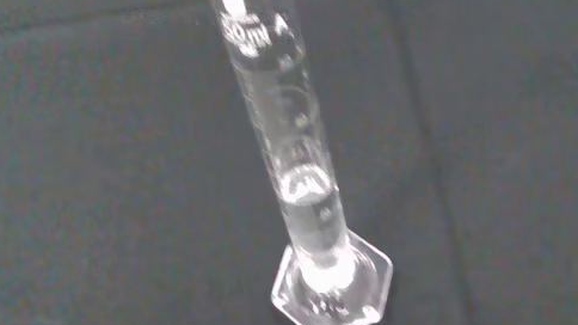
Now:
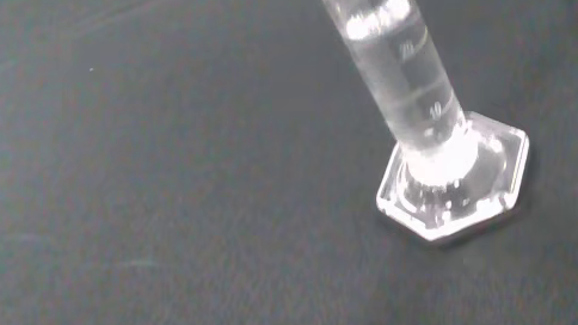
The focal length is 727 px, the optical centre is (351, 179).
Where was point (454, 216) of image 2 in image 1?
[334, 323]
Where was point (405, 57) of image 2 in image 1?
[323, 220]
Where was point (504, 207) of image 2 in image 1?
[372, 321]
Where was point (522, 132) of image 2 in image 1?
[388, 258]
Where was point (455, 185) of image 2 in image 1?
[336, 295]
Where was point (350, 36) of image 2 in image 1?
[285, 199]
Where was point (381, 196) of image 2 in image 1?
[276, 294]
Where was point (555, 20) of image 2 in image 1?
[416, 157]
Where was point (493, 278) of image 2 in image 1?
out of view
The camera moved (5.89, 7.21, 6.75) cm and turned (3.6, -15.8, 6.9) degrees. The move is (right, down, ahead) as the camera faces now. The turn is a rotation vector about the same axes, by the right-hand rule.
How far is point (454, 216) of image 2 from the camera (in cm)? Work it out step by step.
In image 1: (334, 323)
Lens distortion: small
Corrected for the turn = (334, 323) rotated by (-3.6, 15.8, -6.9) degrees = (561, 366)
Parallax in y = 366 - 216 = 150 px
Pixels from centre = 366 - 179 = 187 px
Depth = (focal length * move down - pixels from centre * move ahead) / parallax = (727 * 7.21 - 187 * 6.75) / 150 = (5241.67 - 1262.25) / 150 = 3979.42 / 150 = 26.5 cm
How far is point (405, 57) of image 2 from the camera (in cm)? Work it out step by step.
In image 1: (323, 220)
Lens distortion: small
Corrected for the turn = (323, 220) rotated by (-3.6, 15.8, -6.9) degrees = (535, 259)
Parallax in y = 259 - 57 = 202 px
Pixels from centre = 259 - 179 = 80 px
Depth = (focal length * move down - pixels from centre * move ahead) / parallax = (727 * 7.21 - 80 * 6.75) / 202 = (5241.67 - 540) / 202 = 4701.67 / 202 = 23.3 cm
